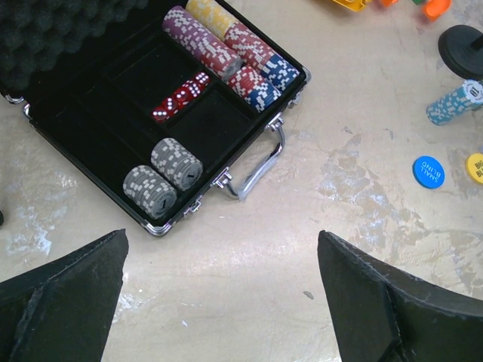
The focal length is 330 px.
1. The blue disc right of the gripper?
yep
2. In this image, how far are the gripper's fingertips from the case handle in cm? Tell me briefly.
24.3 centimetres, roughly.
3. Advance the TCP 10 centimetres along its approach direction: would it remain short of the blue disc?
yep
